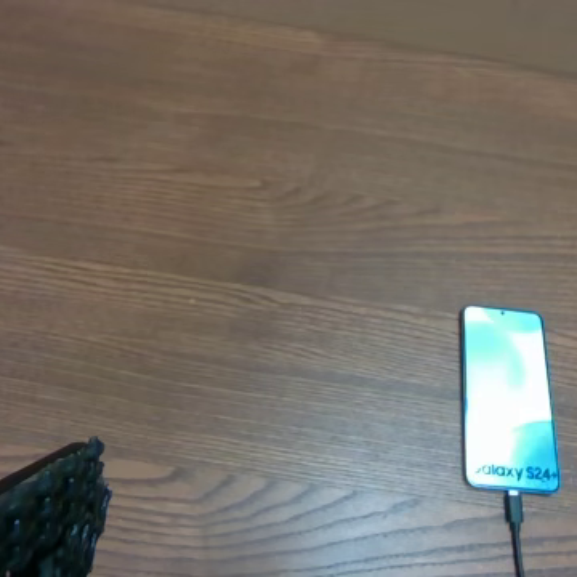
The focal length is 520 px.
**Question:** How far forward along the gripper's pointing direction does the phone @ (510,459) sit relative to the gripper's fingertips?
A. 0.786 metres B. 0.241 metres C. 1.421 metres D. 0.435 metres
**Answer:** B.

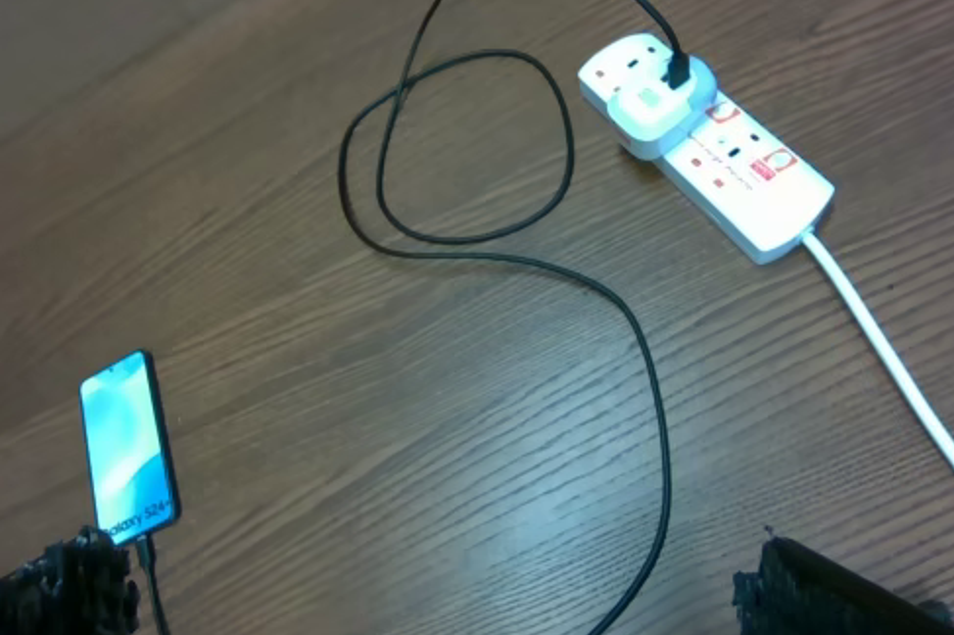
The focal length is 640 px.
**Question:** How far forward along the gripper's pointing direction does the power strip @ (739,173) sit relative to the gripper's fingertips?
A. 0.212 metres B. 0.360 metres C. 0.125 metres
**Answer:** B.

